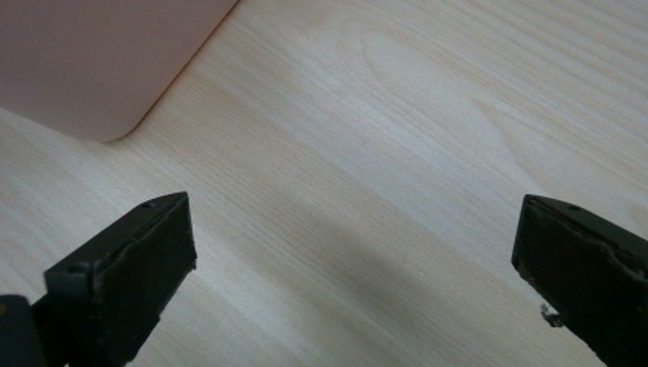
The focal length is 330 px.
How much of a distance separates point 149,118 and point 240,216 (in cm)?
7.2

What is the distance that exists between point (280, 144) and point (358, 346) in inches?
3.94

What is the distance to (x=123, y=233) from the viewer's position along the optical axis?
0.216 ft

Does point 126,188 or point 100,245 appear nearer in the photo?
point 100,245

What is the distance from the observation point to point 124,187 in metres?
0.163

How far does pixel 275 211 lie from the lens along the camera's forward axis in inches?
6.25

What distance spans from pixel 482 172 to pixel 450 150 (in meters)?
0.018

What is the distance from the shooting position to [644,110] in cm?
16.5

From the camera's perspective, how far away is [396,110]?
0.553 feet

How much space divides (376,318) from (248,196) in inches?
3.21

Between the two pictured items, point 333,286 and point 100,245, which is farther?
point 333,286

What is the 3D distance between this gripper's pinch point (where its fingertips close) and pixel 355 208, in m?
0.046

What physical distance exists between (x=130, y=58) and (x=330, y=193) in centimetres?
10.6

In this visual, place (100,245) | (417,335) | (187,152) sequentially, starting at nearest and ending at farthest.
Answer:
(100,245) < (417,335) < (187,152)

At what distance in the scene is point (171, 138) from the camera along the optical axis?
16.8 centimetres

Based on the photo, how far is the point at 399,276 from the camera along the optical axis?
0.151 metres

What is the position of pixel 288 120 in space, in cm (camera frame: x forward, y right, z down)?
(16.9, -1.8, -3.2)

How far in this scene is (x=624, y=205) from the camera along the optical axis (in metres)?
0.155

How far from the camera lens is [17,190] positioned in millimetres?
163

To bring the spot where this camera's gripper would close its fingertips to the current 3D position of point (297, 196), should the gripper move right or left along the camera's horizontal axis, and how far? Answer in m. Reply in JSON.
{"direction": "left", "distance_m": 0.021}

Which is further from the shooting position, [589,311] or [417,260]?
[417,260]

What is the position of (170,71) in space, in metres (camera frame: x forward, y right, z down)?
(0.167, -0.078, -0.057)

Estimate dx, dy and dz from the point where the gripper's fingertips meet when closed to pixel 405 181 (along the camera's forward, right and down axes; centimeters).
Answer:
(4.8, 3.1, -0.7)

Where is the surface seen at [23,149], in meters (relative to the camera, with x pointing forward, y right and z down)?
(0.168, -0.153, -0.017)

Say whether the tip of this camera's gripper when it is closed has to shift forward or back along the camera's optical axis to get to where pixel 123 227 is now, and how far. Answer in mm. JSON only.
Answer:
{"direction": "back", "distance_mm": 44}

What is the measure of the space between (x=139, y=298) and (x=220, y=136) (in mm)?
113

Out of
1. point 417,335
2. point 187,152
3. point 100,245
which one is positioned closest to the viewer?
point 100,245
